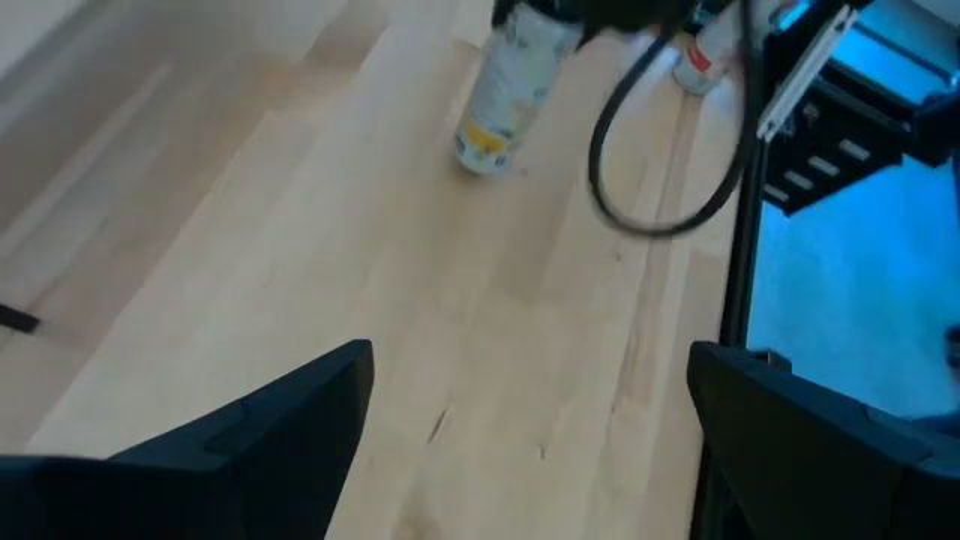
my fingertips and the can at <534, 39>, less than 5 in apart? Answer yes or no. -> No.
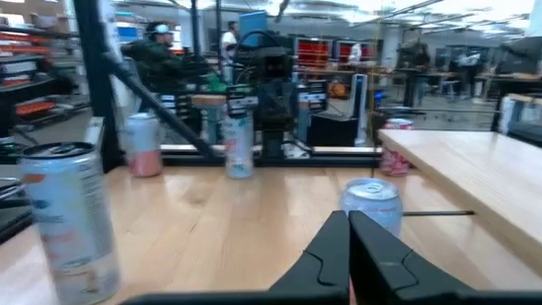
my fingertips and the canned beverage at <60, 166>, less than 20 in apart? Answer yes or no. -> Yes.
